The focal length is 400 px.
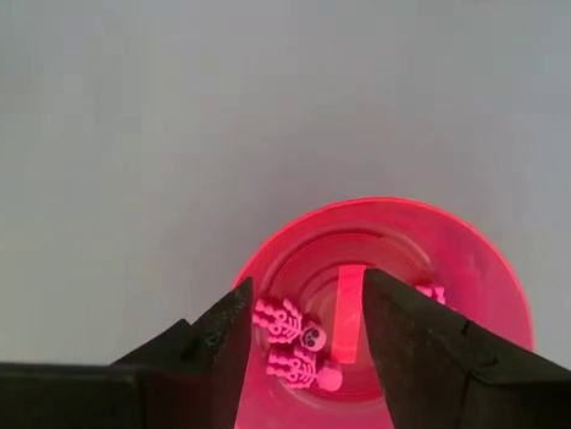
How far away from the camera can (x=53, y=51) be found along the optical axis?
17.4 centimetres

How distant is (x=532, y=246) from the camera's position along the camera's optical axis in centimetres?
19.5

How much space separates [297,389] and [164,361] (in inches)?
5.57

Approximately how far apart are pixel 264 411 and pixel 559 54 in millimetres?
208

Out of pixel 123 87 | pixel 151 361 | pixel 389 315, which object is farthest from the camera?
pixel 123 87

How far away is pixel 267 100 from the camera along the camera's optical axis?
0.18 meters

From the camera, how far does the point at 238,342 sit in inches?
3.15

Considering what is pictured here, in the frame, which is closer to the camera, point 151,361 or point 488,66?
point 151,361

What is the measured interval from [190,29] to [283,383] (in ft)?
0.55

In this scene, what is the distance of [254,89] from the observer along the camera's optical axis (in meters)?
0.18

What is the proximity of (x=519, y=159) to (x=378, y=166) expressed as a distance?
0.07m

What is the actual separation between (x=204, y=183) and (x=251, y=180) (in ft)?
0.07

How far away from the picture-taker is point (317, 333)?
0.18 metres

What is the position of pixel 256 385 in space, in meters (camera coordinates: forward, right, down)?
(0.173, -0.013, 0.076)

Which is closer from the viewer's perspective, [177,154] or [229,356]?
[229,356]

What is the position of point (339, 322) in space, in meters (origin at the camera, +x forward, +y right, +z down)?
(0.187, 0.025, 0.051)

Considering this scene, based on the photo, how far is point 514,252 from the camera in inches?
7.68

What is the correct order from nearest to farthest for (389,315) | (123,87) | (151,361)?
(151,361) → (389,315) → (123,87)

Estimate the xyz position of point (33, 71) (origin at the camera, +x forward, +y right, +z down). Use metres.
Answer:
(0.174, -0.116, -0.066)

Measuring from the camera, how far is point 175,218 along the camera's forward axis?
0.18 metres

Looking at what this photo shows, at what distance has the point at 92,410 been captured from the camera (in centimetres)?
3.5

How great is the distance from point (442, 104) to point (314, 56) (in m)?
0.06

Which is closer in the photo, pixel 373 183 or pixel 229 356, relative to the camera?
pixel 229 356
